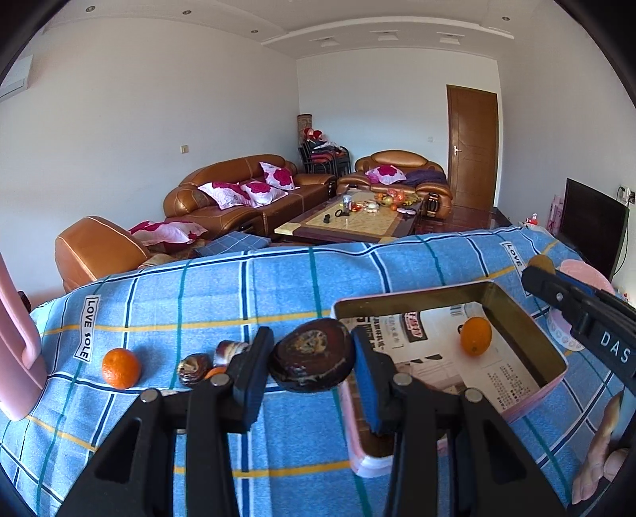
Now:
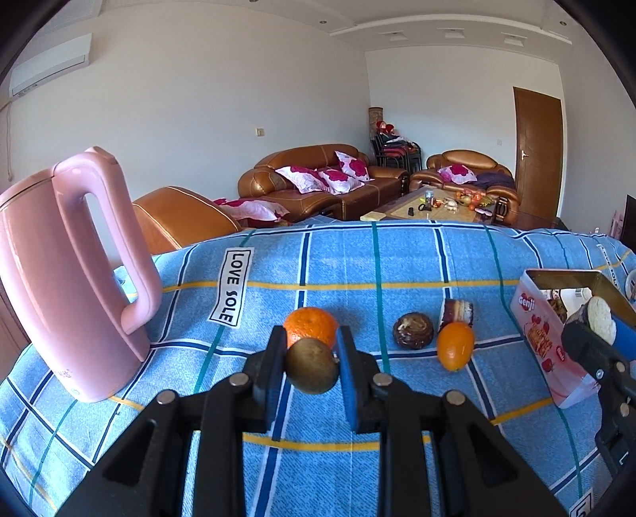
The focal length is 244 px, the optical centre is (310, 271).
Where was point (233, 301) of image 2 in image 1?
[88, 341]
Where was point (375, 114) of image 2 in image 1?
[304, 121]
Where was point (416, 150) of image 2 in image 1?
[344, 154]
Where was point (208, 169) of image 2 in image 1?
[134, 191]
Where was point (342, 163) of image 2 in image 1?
[266, 174]
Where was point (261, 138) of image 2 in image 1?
[186, 155]
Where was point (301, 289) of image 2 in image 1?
[125, 331]
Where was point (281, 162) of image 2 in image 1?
[204, 179]
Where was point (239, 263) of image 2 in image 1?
[92, 309]
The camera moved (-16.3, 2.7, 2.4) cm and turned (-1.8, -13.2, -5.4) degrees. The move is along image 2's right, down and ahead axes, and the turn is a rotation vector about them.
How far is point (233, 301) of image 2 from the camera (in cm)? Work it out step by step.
In image 1: (88, 341)
Lens distortion: too large to triangulate
Depth ≈ 25.3 cm
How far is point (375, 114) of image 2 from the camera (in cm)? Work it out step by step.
In image 1: (304, 121)
Lens distortion: too large to triangulate
Depth ≈ 360.0 cm
